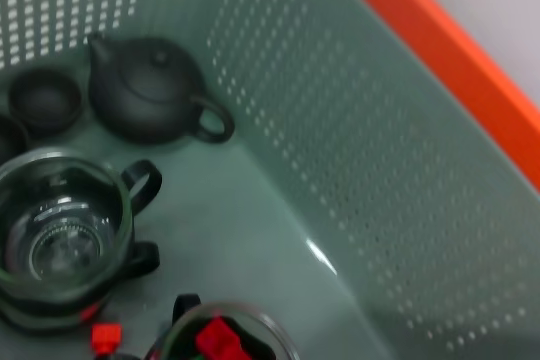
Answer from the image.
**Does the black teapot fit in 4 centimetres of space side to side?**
Nope

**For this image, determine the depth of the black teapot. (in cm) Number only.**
39

